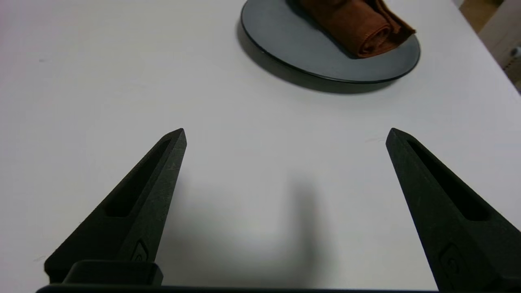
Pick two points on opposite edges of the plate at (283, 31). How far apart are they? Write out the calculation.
Real size ≈ 21.2 cm
Edge pixels: (241, 19), (412, 69)
Size in the image = sqrt((412 - 241)^2 + (69 - 19)^2) = 178 px
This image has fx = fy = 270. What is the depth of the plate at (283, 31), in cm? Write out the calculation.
Depth = focal length * real size / size in the image = 270 * 21.2 / 178 = 32.2 cm
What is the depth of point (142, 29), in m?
0.332
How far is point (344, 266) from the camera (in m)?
0.179
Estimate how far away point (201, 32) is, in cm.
34.4
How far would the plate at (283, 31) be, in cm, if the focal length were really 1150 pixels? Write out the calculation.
Depth = focal length * real size / size in the image = 1150 * 21.2 / 178 = 137.0 cm
